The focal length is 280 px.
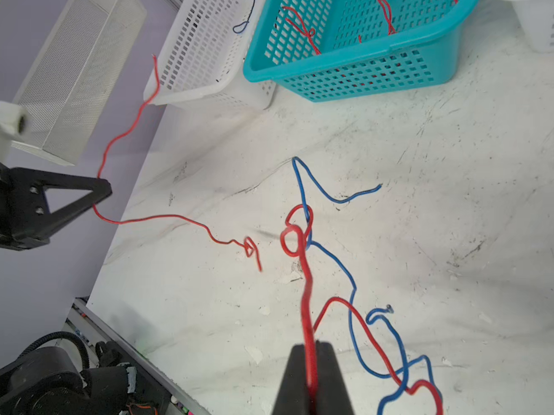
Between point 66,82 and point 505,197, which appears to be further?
point 66,82

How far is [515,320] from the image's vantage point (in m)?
0.20

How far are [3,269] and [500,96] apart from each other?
32.94 inches

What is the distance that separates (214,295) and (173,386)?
126 millimetres

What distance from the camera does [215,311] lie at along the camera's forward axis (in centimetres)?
40.9

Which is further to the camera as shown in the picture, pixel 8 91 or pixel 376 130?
pixel 8 91

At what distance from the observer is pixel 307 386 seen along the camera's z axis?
0.07 meters

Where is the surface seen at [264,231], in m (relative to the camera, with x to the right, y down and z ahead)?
(-0.014, 0.030, 0.396)

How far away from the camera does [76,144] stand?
53.5 centimetres

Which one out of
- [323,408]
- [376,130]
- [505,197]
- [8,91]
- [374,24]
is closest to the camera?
[323,408]

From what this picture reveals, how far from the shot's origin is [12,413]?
0.35 m

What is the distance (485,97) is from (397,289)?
0.665 ft

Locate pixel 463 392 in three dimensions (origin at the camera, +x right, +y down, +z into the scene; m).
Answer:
(0.147, 0.136, 0.213)

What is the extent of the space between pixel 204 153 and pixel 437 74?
16.30 inches

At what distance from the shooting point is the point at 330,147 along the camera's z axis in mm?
368

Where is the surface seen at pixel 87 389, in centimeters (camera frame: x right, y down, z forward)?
(-23.6, 21.6, 40.0)

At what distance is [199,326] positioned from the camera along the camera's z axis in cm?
41.9

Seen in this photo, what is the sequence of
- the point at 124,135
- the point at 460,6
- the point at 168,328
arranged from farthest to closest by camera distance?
the point at 124,135 > the point at 168,328 > the point at 460,6

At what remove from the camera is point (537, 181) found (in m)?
0.22

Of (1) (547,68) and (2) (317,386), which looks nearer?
(2) (317,386)

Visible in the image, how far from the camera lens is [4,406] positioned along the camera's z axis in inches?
13.73

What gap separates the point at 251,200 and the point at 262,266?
0.10 m

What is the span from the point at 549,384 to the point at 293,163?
326 millimetres
